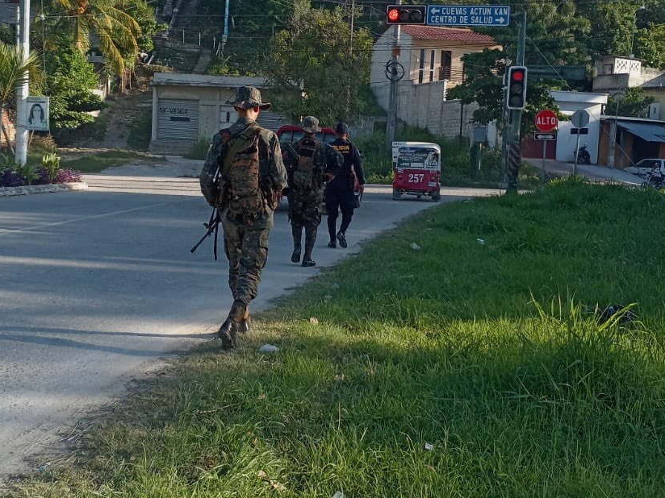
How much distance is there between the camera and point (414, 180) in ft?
77.8

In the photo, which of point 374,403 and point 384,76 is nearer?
point 374,403

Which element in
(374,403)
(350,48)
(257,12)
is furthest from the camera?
(257,12)

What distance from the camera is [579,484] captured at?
3516 millimetres

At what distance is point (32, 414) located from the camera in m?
4.59

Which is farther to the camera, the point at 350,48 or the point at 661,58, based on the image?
the point at 661,58

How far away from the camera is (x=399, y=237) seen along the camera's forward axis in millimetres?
13409

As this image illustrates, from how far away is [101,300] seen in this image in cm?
773

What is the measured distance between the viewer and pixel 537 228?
12430 millimetres

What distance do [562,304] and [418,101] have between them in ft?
135

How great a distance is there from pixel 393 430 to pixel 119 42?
41.1 m

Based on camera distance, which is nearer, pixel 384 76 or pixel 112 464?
pixel 112 464

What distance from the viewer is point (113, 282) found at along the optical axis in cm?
862

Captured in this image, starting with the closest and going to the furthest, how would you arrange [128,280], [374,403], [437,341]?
[374,403], [437,341], [128,280]

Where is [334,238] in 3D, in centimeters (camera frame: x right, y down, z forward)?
(3, -15, 1235)

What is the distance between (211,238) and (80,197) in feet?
26.3

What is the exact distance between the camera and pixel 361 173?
11.9 m

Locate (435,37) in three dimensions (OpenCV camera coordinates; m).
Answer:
(6.21, -12.81, 49.39)

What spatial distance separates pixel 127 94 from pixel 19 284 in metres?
43.3

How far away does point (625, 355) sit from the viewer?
4.81m

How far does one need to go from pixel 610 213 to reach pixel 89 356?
1228 cm

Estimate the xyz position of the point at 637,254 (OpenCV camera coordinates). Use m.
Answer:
(4.09, 0.07, 11.11)

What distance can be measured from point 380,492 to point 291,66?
3376 centimetres
